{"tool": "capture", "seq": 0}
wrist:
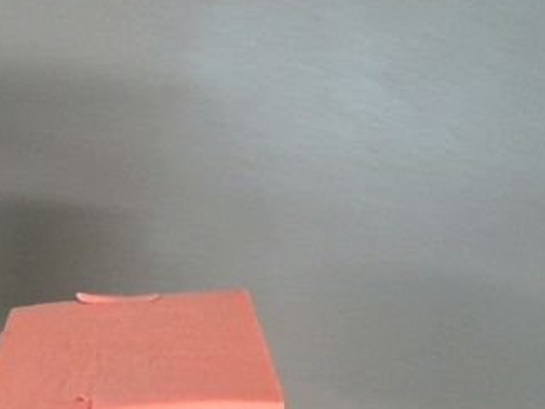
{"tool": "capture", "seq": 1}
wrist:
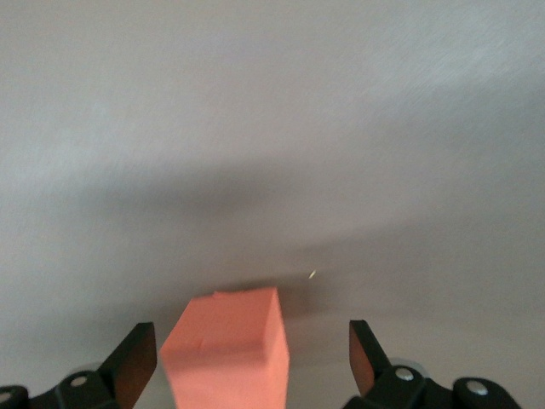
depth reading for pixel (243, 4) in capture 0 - 31 centimeters.
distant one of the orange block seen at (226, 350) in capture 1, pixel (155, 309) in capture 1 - Pixel (155, 309) in capture 1.
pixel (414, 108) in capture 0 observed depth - 33 centimeters.
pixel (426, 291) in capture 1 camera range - 22 centimeters.
